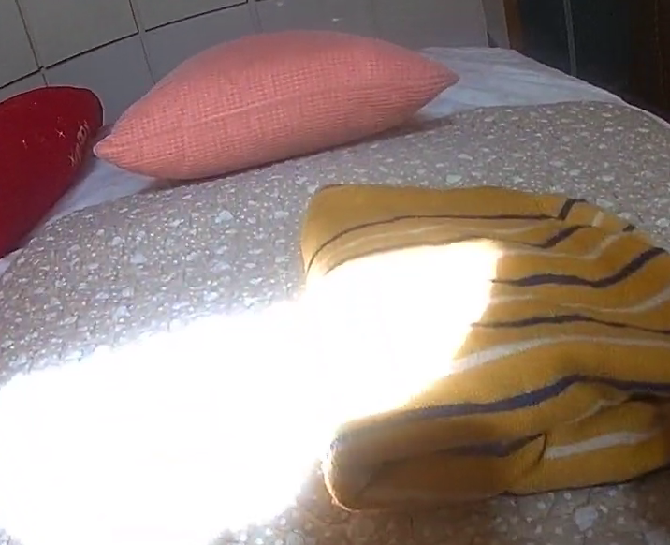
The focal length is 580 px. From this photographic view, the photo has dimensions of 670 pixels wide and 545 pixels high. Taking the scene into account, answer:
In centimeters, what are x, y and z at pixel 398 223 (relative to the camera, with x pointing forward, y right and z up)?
(34.3, 3.7, 3.0)

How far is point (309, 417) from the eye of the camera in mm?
298

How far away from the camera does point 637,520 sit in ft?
0.661

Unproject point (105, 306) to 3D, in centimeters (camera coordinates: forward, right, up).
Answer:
(47.5, -19.9, -2.4)

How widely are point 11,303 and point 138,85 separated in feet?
5.986

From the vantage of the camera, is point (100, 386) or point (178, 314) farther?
point (178, 314)

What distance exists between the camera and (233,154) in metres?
0.673

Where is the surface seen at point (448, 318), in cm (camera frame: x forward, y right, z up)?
(24.6, 4.9, -1.9)

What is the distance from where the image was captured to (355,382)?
0.231 m

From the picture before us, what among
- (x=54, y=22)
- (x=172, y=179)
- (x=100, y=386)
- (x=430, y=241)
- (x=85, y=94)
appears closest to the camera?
(x=430, y=241)

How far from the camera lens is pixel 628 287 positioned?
0.860 ft

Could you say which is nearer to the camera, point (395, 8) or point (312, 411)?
point (312, 411)

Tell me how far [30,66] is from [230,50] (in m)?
1.783

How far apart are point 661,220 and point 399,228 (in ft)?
0.859

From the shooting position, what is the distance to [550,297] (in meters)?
0.258

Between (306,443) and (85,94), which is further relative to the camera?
(85,94)

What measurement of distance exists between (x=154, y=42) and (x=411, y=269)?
2097 mm

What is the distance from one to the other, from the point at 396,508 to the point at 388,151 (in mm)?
506

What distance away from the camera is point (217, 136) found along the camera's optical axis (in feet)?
2.137

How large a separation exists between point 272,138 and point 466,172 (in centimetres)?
23.2

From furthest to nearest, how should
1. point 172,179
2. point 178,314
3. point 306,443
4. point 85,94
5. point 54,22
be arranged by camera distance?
point 54,22
point 85,94
point 172,179
point 178,314
point 306,443

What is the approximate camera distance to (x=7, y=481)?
290 mm

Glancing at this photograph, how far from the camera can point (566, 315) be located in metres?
0.236
